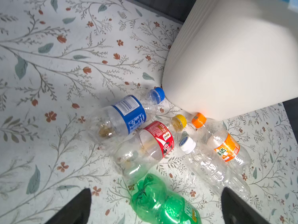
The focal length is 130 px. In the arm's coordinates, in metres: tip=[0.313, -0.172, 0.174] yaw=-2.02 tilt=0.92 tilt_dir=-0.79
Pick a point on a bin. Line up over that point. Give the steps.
Bin: pixel (243, 61)
Going straight down, the gripper lands at: (116, 185)
Offset right in the image ≈ 0.118 m
Offset up in the image ≈ 0.142 m
Image right, in the arm's axes = (cos(yaw), sin(yaw)) = (cos(-2.02), sin(-2.02)) = (-0.434, -0.901)
Image up, in the arm's axes = (-sin(yaw), cos(yaw)) = (0.901, -0.434)
Move = offset right × image right + offset up × image up = 0.118 × (-0.434, -0.901) + 0.142 × (0.901, -0.434) = (0.077, -0.168) m
Goal = tip + move = (0.313, -0.172) + (0.077, -0.168) = (0.390, -0.340) m
Length of the move = √(0.077² + (-0.168)²) = 0.185 m
Lined up before the move (within 0.02 m)? 0.185 ≥ 0.02, so no
